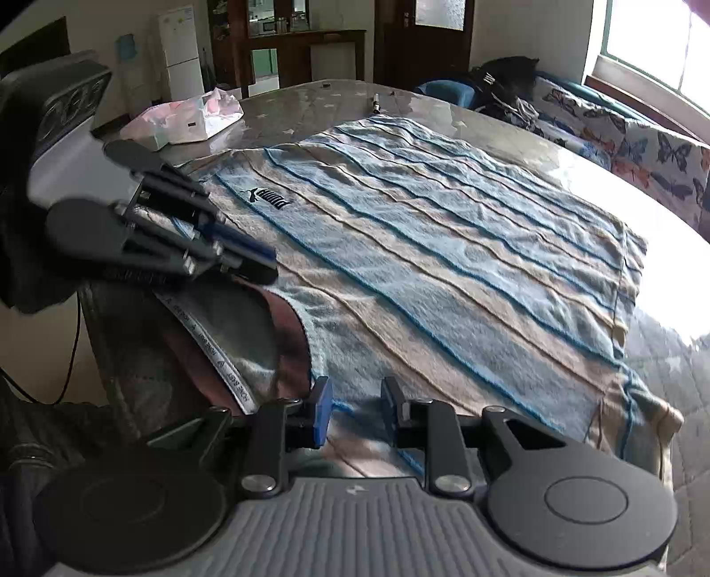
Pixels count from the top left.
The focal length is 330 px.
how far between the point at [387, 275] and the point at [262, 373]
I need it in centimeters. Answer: 10.5 centimetres.
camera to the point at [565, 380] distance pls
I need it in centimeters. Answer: 16.3 centimetres.
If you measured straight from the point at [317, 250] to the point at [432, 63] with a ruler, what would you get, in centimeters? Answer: 250.2 centimetres.
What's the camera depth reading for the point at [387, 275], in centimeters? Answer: 22.0 centimetres.
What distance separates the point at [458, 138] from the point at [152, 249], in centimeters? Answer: 43.1 centimetres.
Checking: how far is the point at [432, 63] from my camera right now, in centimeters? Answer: 189.9 centimetres.
